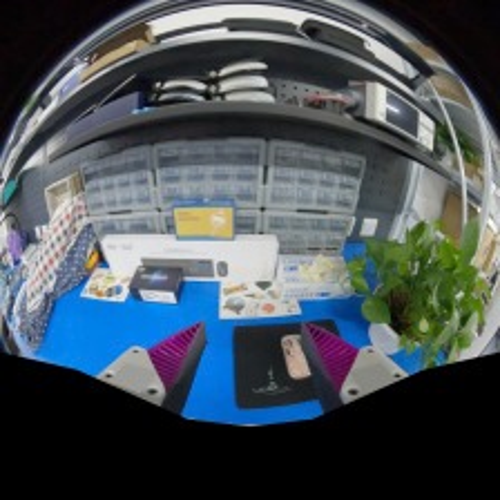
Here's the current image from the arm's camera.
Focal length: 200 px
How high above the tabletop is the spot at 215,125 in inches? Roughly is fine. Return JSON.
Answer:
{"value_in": 17}
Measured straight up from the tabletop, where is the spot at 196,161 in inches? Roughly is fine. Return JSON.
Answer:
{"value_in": 13}
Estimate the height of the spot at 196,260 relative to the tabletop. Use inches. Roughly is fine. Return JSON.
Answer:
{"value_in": 3}
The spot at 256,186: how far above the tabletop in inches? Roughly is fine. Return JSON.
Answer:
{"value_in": 10}
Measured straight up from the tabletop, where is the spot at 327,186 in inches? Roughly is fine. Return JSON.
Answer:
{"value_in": 11}
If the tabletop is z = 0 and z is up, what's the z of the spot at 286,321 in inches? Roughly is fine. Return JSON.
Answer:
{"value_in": 0}
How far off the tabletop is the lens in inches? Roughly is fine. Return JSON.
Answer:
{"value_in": 16}
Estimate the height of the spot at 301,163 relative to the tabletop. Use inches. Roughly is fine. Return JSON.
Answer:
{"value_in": 13}
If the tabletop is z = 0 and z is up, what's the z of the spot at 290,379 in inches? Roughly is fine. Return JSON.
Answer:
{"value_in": 0}
